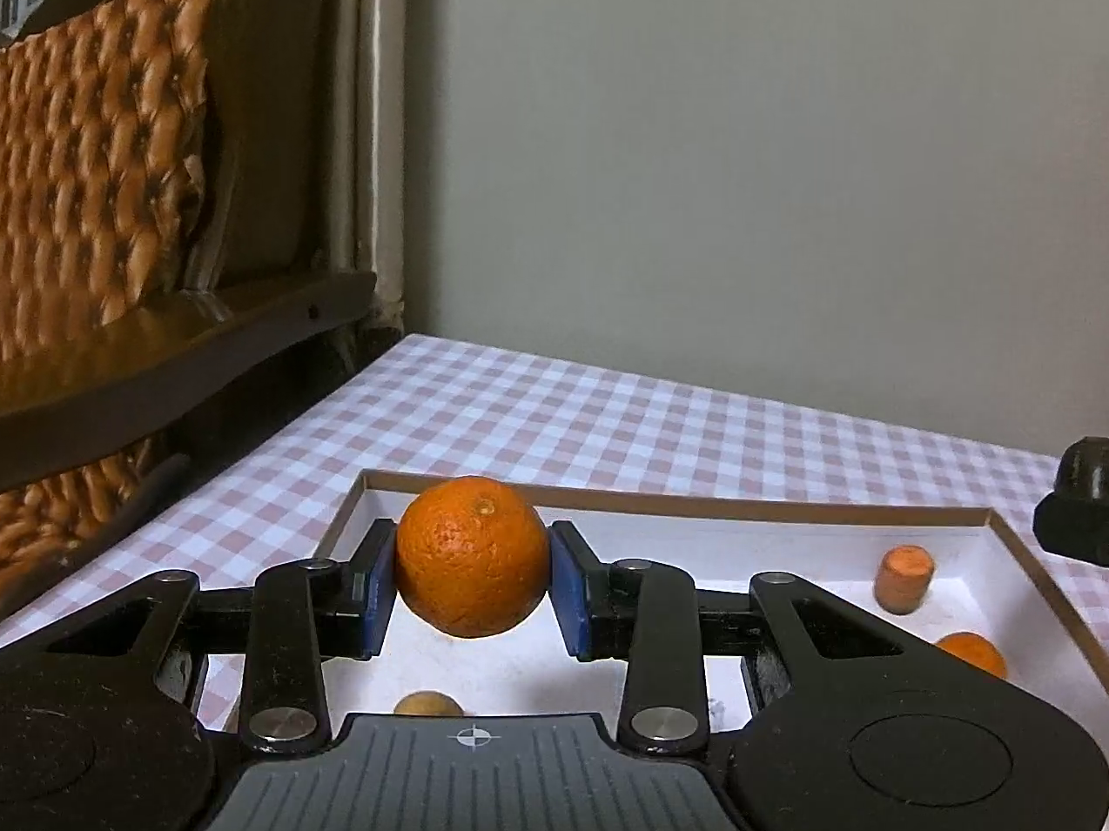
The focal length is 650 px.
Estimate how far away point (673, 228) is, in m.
0.527
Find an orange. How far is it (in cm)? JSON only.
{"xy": [472, 546], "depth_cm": 13.0}
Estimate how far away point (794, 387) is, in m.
0.523
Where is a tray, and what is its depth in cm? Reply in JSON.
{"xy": [994, 589], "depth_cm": 23.8}
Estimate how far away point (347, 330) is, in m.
0.590
